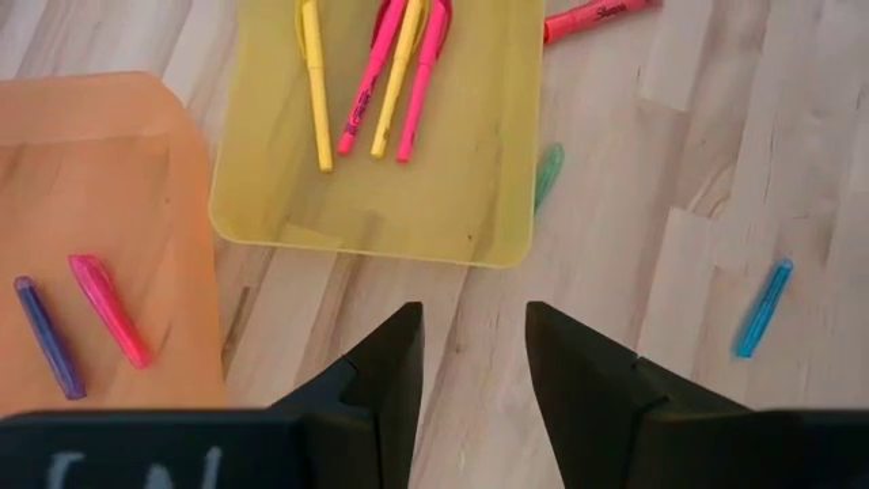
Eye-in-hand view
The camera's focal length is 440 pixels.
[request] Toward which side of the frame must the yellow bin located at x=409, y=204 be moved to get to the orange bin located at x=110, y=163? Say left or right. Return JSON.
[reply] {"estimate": "left"}
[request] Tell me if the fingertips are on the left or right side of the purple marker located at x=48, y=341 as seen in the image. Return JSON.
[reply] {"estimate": "right"}
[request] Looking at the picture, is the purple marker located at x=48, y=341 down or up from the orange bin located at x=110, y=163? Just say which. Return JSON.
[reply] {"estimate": "down"}
